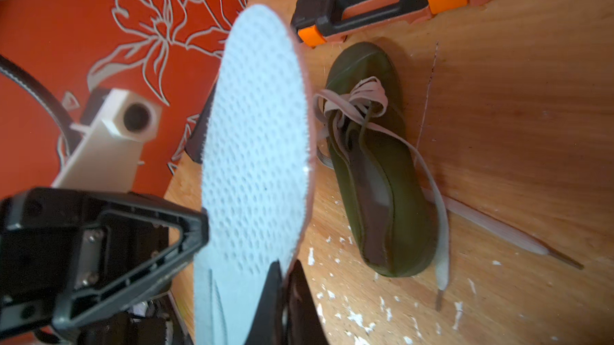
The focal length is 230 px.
Along the gripper's pointing direction, the green shoe at <393, 223> lies ahead of the fingertips by 8.6 centimetres.
The green shoe at <393, 223> is positioned to the gripper's right.
